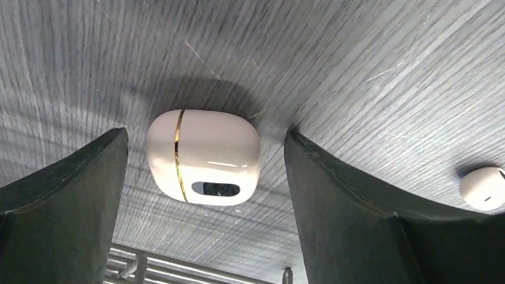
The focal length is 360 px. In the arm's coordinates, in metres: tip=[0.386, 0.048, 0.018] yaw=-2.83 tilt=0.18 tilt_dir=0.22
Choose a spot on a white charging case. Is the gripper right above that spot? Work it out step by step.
White charging case: at (203, 154)
Going straight down, the gripper lands at: (204, 139)
Error right in the picture ~ 0.002 m
Error up in the picture ~ 0.014 m, after correcting for the viewing angle (in raw pixels, the point is below the landing spot)
Picture right, in the arm's axes = (cos(yaw), sin(yaw)) = (cos(-2.83), sin(-2.83)) = (-0.952, -0.307)
Picture up, in the arm's axes = (-sin(yaw), cos(yaw)) = (0.307, -0.952)
Move = error right * picture right + error up * picture up = 0.002 * (-0.952, -0.307) + 0.014 * (0.307, -0.952) = (0.002, -0.014) m
Target = tip + move = (0.386, 0.048) + (0.002, -0.014) = (0.388, 0.034) m
Length of the move = sqrt(0.002**2 + (-0.014)**2) = 0.014 m
Lined up (within 0.02 m)? 0.014 < 0.02, so yes
